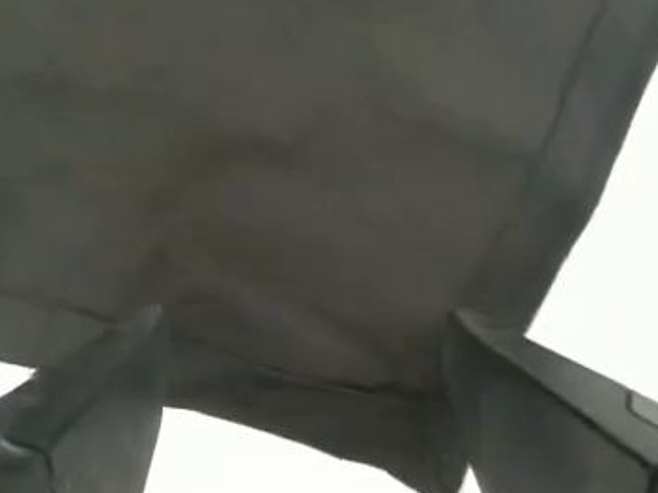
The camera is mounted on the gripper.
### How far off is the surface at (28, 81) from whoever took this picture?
~4.0 in.

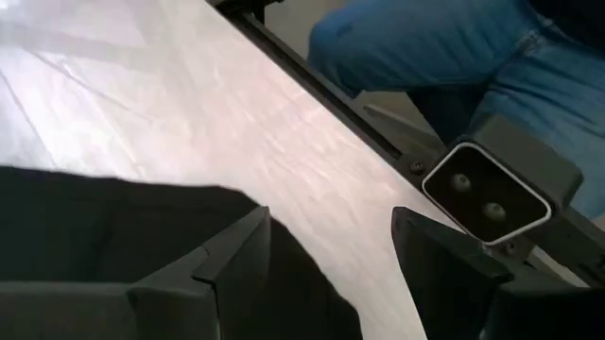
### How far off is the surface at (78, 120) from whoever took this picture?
~7.0 in.

